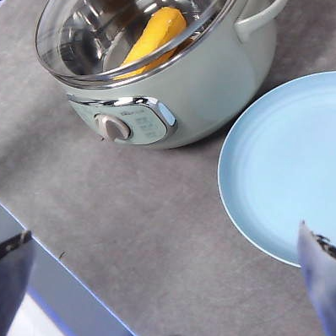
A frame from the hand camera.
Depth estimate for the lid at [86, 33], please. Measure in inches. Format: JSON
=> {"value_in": 18.4}
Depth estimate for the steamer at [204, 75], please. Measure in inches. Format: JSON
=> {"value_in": 13.7}
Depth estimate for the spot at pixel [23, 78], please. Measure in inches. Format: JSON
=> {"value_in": 25.6}
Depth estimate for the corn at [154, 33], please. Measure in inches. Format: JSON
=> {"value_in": 16.8}
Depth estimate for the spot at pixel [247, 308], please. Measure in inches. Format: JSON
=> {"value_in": 13.4}
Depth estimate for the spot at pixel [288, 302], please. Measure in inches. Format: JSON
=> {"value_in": 12.9}
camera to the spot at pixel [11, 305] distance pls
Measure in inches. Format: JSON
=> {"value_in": 4.4}
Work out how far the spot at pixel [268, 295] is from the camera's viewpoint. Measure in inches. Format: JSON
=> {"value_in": 13.3}
